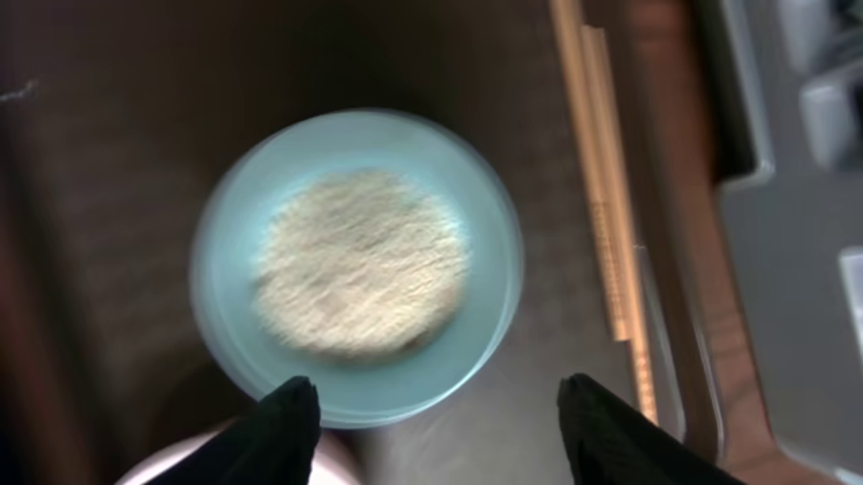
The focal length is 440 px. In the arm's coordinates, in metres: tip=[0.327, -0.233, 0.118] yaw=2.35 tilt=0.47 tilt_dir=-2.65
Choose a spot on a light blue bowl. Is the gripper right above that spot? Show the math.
Light blue bowl: at (352, 140)
Going straight down, the gripper lands at: (399, 315)
Error right in the picture ≈ -0.022 m
Error up in the picture ≈ 0.078 m
Picture right, in the arm's axes = (cos(yaw), sin(yaw)) = (cos(2.35), sin(2.35)) = (-0.703, 0.711)
Picture up, in the arm's axes = (-sin(yaw), cos(yaw)) = (-0.711, -0.703)
Move = error right × picture right + error up × picture up = -0.022 × (-0.703, 0.711) + 0.078 × (-0.711, -0.703) = (-0.040, -0.070) m
Target = tip + move = (0.327, -0.233) + (-0.040, -0.070) = (0.287, -0.303) m
Length of the move = √((-0.040)² + (-0.070)²) = 0.081 m
Lined up (within 0.02 m)? 0.081 ≥ 0.02, so no
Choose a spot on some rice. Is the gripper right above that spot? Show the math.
Rice: at (364, 267)
Going straight down, the gripper lands at: (399, 315)
Error right in the picture ≈ -0.016 m
Error up in the picture ≈ 0.023 m
Picture right, in the arm's axes = (cos(yaw), sin(yaw)) = (cos(2.35), sin(2.35)) = (-0.703, 0.711)
Picture up, in the arm's axes = (-sin(yaw), cos(yaw)) = (-0.711, -0.703)
Move = error right × picture right + error up × picture up = -0.016 × (-0.703, 0.711) + 0.023 × (-0.711, -0.703) = (-0.005, -0.028) m
Target = tip + move = (0.327, -0.233) + (-0.005, -0.028) = (0.322, -0.261) m
Length of the move = √((-0.005)² + (-0.028)²) = 0.028 m
Lined up (within 0.02 m)? 0.028 ≥ 0.02, so no
